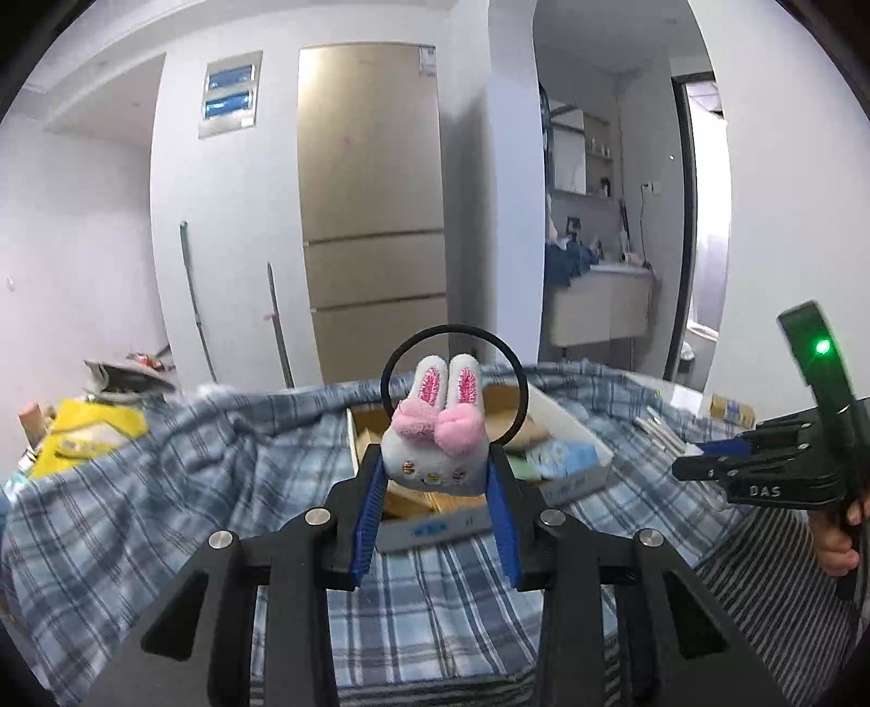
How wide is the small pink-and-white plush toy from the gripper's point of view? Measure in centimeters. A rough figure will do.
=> about 3 centimetres
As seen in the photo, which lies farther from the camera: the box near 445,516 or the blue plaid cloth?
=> the blue plaid cloth
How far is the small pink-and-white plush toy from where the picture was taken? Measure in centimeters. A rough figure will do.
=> about 11 centimetres
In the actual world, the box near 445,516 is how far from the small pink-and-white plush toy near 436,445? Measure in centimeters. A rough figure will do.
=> about 16 centimetres
